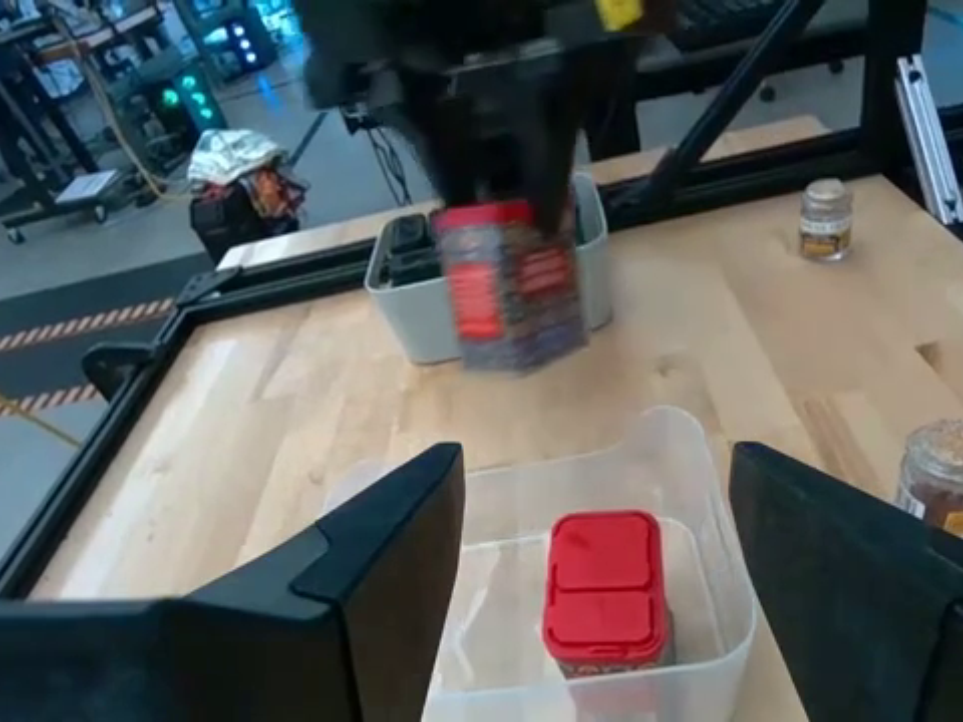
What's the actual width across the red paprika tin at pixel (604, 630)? ~4.7 cm
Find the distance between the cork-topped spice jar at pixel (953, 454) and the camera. ~30.7 cm
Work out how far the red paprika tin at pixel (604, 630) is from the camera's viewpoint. ~24.6 cm
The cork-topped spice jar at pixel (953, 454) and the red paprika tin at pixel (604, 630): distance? ~19.3 cm
